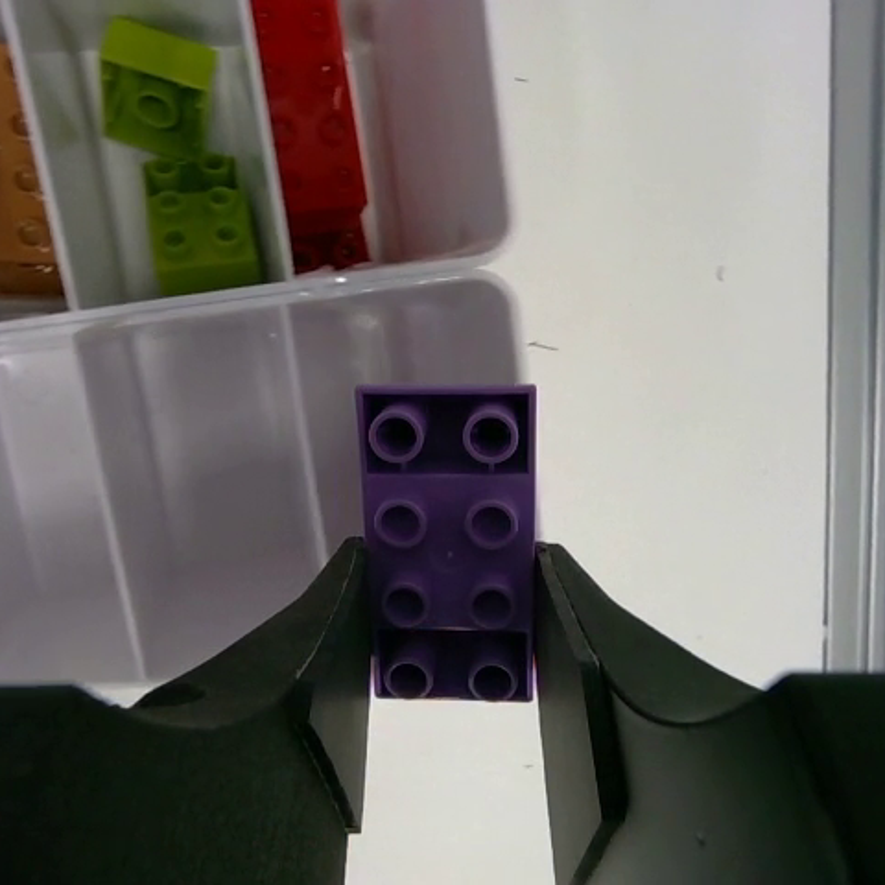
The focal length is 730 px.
**Which of the lime-green lego at 157,74 or the purple lego at 448,483 would a ball rolled straight from the camera at constant speed hit first, if aimed at each in turn?
1. the lime-green lego
2. the purple lego**
2

**Poking the purple lego at 448,483 so it drifts toward the red lego at 301,41: left or right side, as the camera sees it?
1. right
2. left**
1

**If the robot finishes with the purple lego at 448,483 and moves on to the lime-green lego at 157,74, is its sideways motion in the image to the right or left?
1. left
2. right**
1

**Making a collage where they overlap and the real depth order is kept, which of the lime-green lego at 157,74 or the purple lego at 448,483 goes in front?
1. the purple lego
2. the lime-green lego**
1

**Which way should a wrist camera swing, right or left, to re-center its view from the lime-green lego at 157,74 to the red lego at 301,41?
1. right
2. left**
1

